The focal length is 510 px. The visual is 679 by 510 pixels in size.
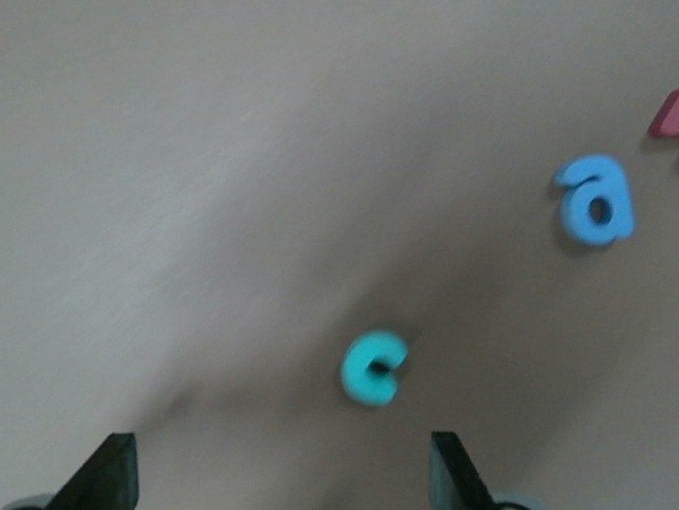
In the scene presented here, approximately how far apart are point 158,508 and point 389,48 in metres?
0.198

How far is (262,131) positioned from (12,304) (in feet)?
0.375

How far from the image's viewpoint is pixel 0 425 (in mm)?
189

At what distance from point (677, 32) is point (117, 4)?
215mm

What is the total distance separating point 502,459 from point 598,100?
14.7 centimetres

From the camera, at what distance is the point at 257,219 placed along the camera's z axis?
7.61 inches

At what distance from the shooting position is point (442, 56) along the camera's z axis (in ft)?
0.643

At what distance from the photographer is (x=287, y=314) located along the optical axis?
0.645 ft

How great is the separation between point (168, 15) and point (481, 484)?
18.4 centimetres

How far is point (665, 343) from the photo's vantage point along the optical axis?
211mm

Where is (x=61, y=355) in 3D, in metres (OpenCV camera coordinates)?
(-0.106, 0.038, 0.189)

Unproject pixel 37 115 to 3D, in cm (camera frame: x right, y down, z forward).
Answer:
(-11.2, -5.2, 18.3)

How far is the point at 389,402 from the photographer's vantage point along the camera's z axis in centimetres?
20.3

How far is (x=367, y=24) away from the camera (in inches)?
7.58

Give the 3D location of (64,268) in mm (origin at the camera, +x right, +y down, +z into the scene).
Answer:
(-104, 5, 188)

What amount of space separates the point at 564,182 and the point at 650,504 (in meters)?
0.137

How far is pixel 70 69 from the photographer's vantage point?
0.184m

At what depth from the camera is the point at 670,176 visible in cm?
20.7
